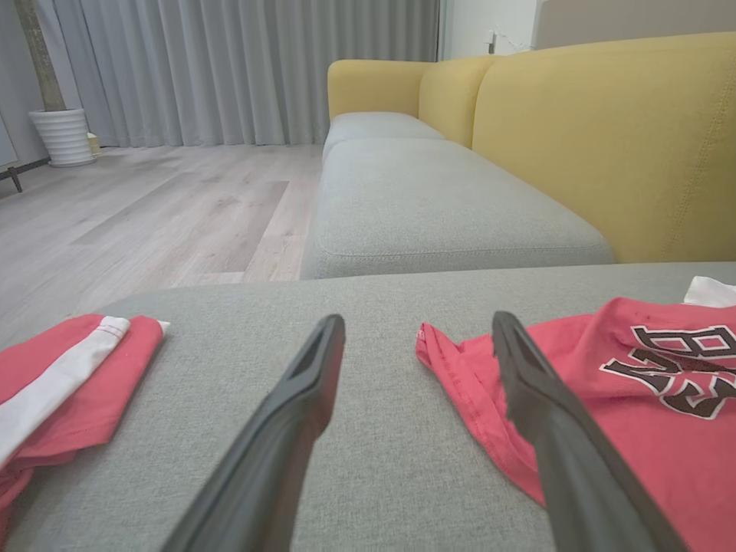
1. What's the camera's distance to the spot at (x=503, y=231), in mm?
636 millimetres
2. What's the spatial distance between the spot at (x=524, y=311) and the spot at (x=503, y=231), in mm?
318 millimetres
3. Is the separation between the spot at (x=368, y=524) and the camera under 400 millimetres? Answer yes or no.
Yes
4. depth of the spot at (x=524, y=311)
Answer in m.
0.351 metres
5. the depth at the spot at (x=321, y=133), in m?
3.676 metres
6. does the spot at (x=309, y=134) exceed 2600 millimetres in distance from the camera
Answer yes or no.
Yes
